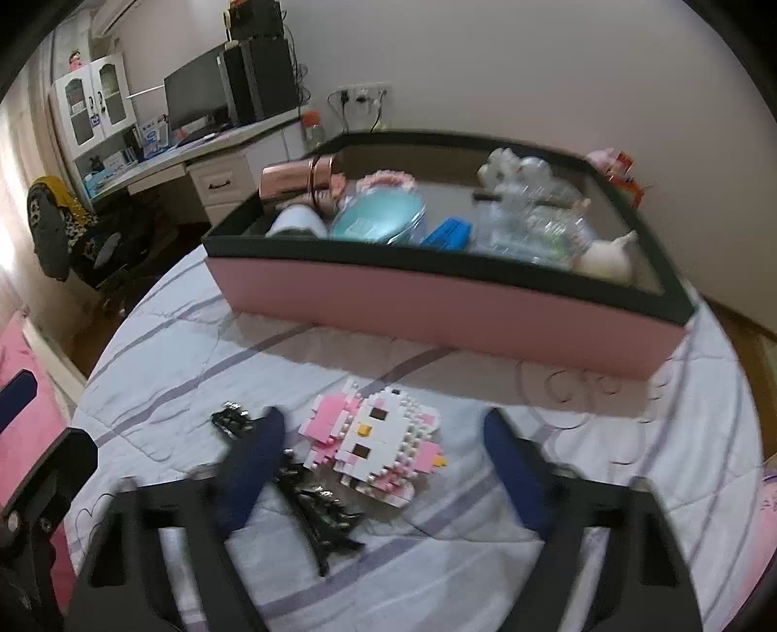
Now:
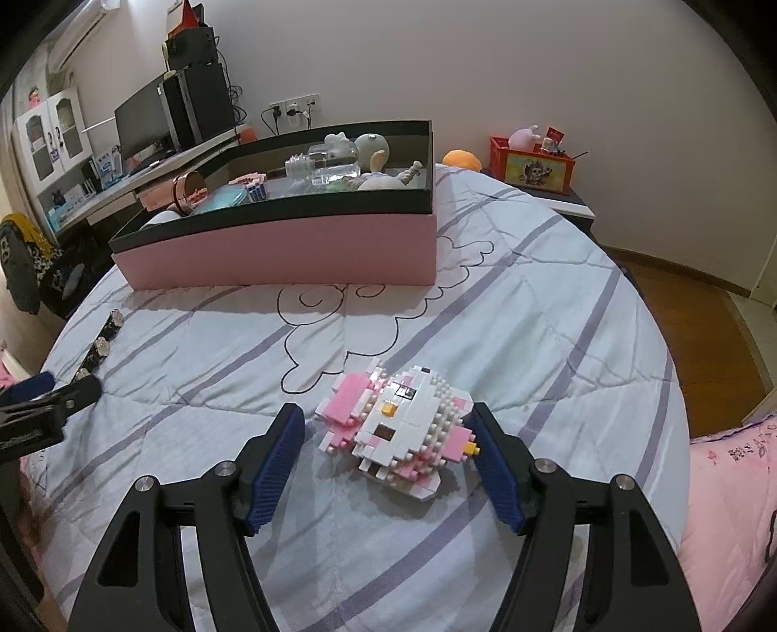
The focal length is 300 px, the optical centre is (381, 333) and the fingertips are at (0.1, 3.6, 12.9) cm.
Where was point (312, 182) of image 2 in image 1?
[525, 223]
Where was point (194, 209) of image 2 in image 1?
[340, 212]
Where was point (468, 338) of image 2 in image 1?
[682, 442]
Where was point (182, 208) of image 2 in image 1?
[321, 206]
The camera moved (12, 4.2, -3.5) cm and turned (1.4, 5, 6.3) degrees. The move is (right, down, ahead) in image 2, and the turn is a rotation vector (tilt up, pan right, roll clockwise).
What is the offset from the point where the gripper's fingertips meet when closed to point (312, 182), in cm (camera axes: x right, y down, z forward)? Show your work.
In image 1: (525, 223)
Lens distortion: too large to triangulate
Depth by eye ≈ 20.2 cm
Right of the camera ≈ -5.2 cm
Down from the camera ≈ -11.4 cm
Offset = (right, down, depth) − fingertips = (-5.2, -11.4, 20.2) − (0.1, 3.6, 12.9) = (-5.3, -15.0, 7.3) cm
Is that point where the fingertips would close? no
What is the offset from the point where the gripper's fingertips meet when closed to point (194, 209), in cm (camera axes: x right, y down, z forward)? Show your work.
In image 1: (340, 212)
Lens distortion: too large to triangulate
Depth by eye ≈ 22.1 cm
Right of the camera ≈ -17.4 cm
Down from the camera ≈ -11.5 cm
Offset = (right, down, depth) − fingertips = (-17.4, -11.5, 22.1) − (0.1, 3.6, 12.9) = (-17.5, -15.1, 9.2) cm
Is that point where the fingertips would close? no
